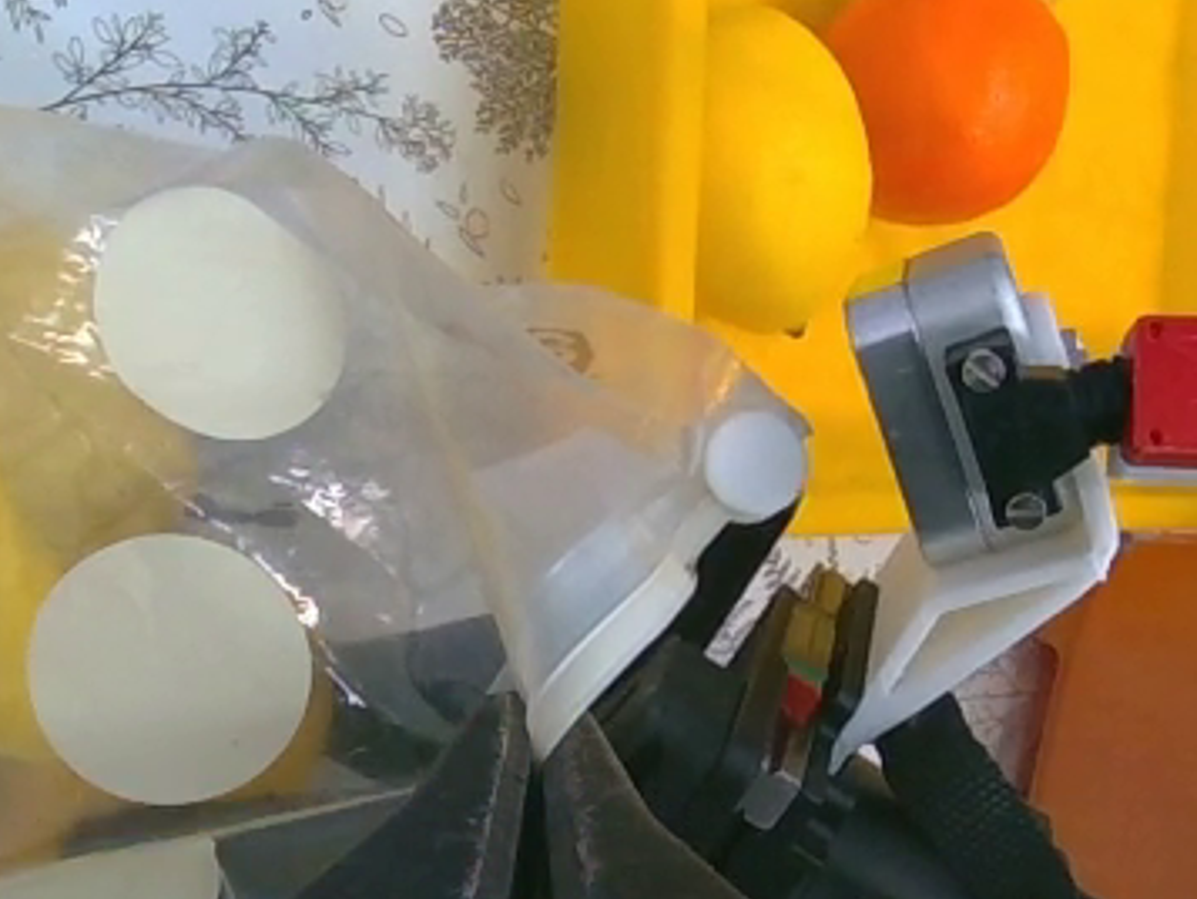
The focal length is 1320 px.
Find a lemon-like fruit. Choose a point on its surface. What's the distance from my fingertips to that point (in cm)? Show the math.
Where the fingertips would meet: pixel (535, 732), depth ≈ 14.9 cm
Lemon-like fruit: pixel (786, 155), depth ≈ 32.3 cm
Ahead = object depth - fingertip depth = 32.3 - 14.9 = 17.4 cm
Right of the fingertips ≈ 6.0 cm
Down from the fingertips ≈ -12.1 cm
Total distance = sqrt(ahead^2 + right^2 + down^2) = sqrt(17.4^2 + 6.0^2 + (-12.1)^2) = 22.0 cm
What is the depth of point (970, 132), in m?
0.374
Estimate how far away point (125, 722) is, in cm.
14.0
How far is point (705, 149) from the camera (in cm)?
32.0
